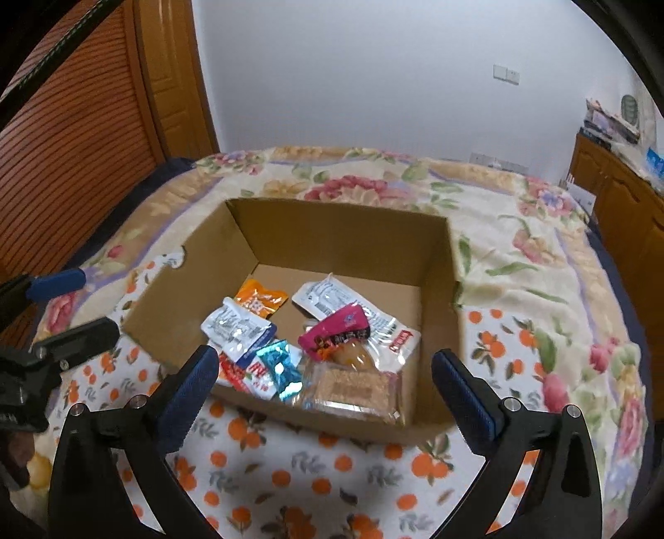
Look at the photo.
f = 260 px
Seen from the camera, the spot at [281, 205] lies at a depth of 33 cm.
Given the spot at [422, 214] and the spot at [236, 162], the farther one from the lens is the spot at [236, 162].
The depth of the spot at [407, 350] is 29 cm.
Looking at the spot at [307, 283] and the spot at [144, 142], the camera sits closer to the spot at [307, 283].
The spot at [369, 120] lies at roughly 134 cm from the camera.
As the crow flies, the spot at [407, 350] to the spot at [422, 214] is 16 cm.
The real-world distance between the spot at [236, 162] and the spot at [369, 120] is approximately 97 cm.
